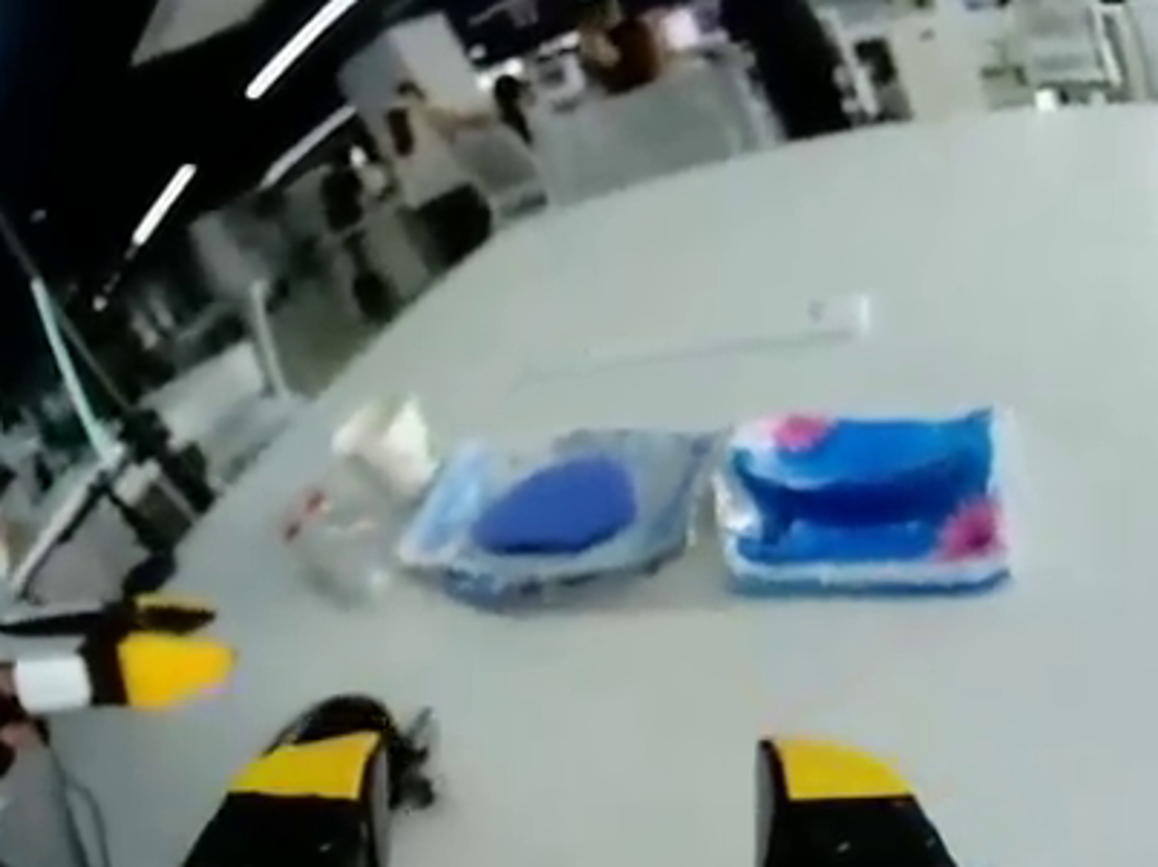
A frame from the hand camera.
Question: Between the cup seen at x=381, y=442 and the blue tissue pack seen at x=828, y=502, which has the smaller pixel column number, counting from the image's left edge: the blue tissue pack seen at x=828, y=502 or the cup seen at x=381, y=442?
Answer: the cup

Question: Which way should a virtual pan shift the view, left or right, so that the cup seen at x=381, y=442 drifts toward the centre?
Answer: left

Question: Which of the blue tissue pack seen at x=828, y=502 or the cup seen at x=381, y=442 could the wrist camera touch with a shorter straight move?
Answer: the blue tissue pack

Question: If pixel size alone were used to judge real size, would that method underestimate or overestimate the blue tissue pack seen at x=828, y=502 relative to the cup seen at x=381, y=442?
Answer: overestimate

